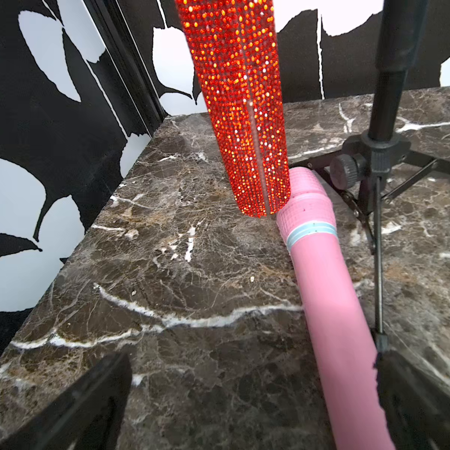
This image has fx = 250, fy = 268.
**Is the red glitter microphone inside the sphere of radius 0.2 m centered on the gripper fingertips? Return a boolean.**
True

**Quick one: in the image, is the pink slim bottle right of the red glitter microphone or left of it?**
Right.

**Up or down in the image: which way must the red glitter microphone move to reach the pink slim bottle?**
Down.

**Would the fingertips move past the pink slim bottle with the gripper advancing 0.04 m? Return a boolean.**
True

